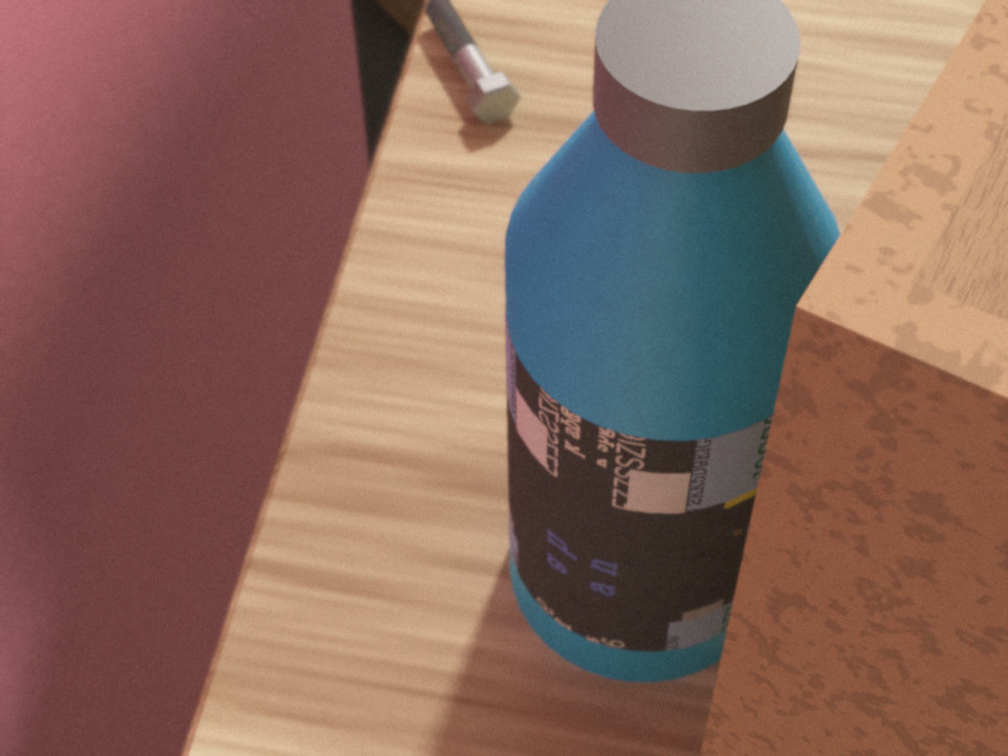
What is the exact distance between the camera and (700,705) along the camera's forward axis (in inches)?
13.92

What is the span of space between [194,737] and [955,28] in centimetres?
28.7

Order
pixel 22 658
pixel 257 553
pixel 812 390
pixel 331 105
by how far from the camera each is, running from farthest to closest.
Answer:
pixel 331 105 → pixel 22 658 → pixel 257 553 → pixel 812 390

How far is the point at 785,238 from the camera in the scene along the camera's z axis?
0.262 metres

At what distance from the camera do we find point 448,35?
460 millimetres

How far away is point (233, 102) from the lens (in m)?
0.523

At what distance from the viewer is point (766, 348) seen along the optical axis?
267mm

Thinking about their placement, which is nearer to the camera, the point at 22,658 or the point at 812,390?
the point at 812,390

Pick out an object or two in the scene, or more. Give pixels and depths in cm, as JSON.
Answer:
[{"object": "bolt", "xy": [474, 66], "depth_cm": 45.1}]

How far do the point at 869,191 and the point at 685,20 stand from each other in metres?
0.109

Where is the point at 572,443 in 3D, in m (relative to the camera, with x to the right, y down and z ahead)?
(0.012, 0.011, 0.291)

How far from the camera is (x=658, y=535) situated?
0.306m

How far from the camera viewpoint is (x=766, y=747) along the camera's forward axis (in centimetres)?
20.2

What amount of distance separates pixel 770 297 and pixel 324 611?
147 millimetres

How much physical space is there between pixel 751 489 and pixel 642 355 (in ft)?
0.157

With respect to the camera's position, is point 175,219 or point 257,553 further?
point 175,219

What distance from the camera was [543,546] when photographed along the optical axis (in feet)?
1.080

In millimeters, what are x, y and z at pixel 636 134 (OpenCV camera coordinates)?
(19, -36, 244)
